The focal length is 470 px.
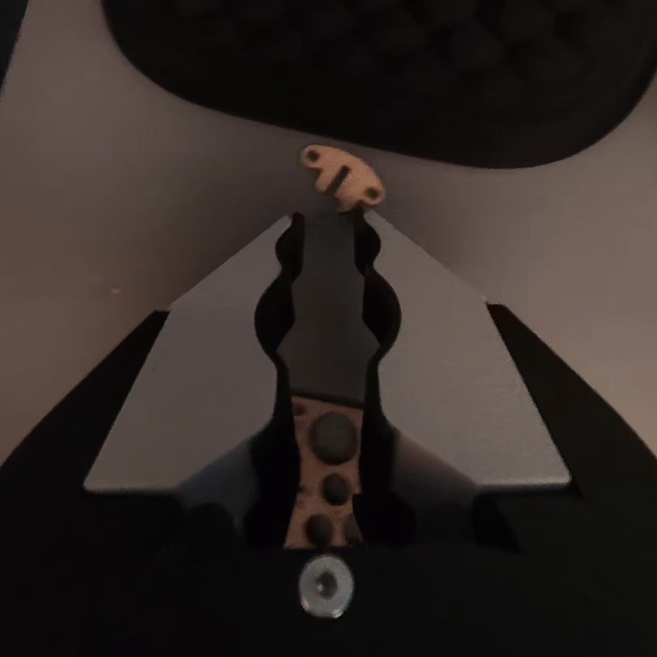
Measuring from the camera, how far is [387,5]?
12.6 centimetres

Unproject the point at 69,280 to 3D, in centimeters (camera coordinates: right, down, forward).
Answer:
(-9.3, -2.0, 16.9)

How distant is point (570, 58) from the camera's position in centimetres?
11.9

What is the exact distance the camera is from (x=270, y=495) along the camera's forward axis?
0.158 m

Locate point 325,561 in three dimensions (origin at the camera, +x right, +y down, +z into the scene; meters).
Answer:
(0.000, 0.025, 0.057)

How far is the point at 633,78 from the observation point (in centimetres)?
11.9

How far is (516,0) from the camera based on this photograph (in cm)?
12.0

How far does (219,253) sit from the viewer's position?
16.0 cm

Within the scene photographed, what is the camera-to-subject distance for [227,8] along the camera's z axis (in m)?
0.134

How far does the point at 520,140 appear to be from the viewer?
12.8cm

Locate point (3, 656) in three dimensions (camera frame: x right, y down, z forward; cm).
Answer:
(-3.1, 3.0, 5.2)

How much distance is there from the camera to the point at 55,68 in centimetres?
16.5
